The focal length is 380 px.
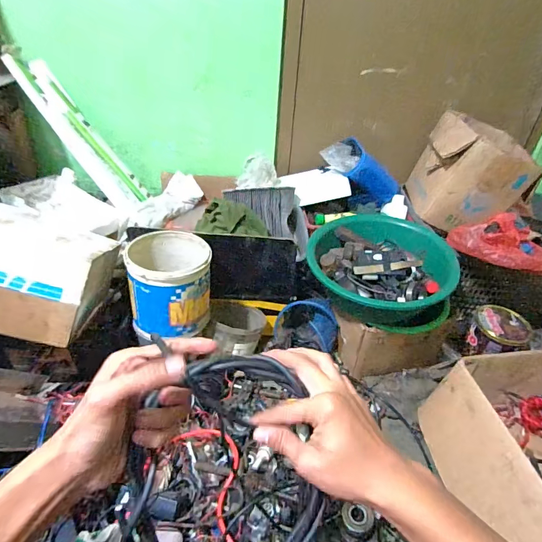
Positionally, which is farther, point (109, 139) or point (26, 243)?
point (109, 139)

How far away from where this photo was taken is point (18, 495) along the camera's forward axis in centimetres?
25.8

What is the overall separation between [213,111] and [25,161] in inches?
22.16

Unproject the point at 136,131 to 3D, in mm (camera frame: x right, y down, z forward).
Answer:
(-410, -430, 1186)

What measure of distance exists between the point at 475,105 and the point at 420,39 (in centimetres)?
28.3

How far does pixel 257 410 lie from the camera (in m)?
0.341

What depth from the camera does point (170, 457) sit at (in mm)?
781

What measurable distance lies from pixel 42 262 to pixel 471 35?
1294 millimetres

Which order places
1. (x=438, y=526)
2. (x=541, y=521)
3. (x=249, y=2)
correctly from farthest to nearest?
(x=249, y=2) → (x=541, y=521) → (x=438, y=526)

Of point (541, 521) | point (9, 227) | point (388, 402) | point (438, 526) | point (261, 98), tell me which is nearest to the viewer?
point (438, 526)

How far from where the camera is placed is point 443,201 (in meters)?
1.018

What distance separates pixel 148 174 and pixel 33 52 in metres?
0.407

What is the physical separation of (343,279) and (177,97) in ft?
2.565

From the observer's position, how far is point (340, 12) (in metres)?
1.032

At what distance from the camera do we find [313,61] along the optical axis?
1.085m

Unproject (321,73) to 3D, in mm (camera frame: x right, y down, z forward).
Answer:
(153, -589, 1121)

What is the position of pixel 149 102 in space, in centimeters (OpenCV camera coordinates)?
(-36.8, -51.3, 117.3)

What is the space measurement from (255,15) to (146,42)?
1.052ft

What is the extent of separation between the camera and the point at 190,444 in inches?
31.45

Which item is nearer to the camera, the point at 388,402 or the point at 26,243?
the point at 26,243

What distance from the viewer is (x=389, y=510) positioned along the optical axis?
0.938ft

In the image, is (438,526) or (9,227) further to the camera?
(9,227)

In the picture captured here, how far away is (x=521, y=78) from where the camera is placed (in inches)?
43.88
